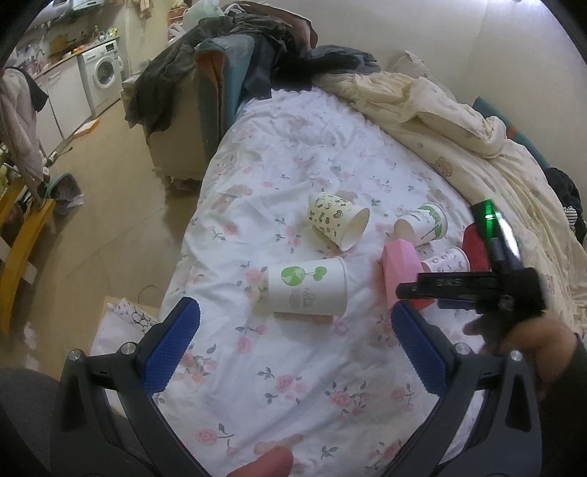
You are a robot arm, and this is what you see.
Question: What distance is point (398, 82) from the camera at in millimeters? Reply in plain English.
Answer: Roughly 631 millimetres.

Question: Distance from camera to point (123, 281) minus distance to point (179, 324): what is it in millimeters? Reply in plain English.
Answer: Point (123, 281) is farther by 608 millimetres.

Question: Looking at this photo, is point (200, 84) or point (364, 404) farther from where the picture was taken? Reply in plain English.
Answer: Point (200, 84), it's more distant.

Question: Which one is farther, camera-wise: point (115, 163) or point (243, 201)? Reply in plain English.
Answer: That would be point (115, 163).

